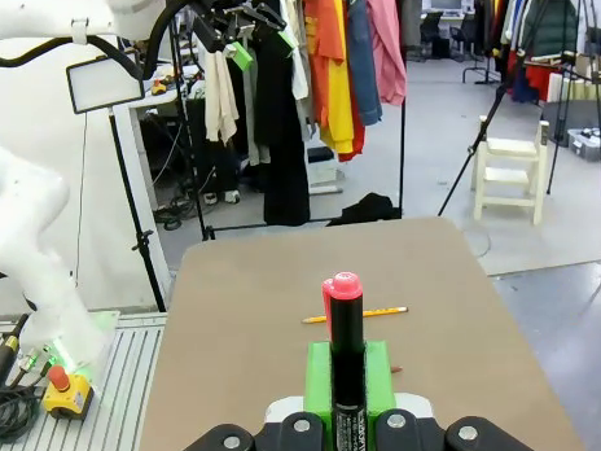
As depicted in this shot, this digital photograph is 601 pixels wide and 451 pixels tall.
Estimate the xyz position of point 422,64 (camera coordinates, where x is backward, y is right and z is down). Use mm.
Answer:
(-6777, 1841, -2495)

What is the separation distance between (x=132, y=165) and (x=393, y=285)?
1558 mm

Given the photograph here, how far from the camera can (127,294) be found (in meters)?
2.17

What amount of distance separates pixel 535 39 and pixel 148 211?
3.68m

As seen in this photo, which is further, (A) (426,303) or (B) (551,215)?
(B) (551,215)

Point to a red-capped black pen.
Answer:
(343, 307)

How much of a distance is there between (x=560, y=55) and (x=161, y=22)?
170.56 inches

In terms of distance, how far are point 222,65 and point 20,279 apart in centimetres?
133.9

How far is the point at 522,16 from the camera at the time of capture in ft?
12.94

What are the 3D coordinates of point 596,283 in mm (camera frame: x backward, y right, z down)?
(-2134, 1560, 297)

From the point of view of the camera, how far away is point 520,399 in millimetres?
585

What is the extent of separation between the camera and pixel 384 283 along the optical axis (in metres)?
0.86

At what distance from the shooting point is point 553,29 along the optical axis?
369.8cm

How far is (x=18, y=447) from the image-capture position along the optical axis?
2.382 feet

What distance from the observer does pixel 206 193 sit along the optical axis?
127.28 inches

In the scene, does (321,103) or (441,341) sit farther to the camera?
(321,103)

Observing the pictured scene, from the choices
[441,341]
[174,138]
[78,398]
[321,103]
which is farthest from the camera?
[174,138]

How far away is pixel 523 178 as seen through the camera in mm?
2758
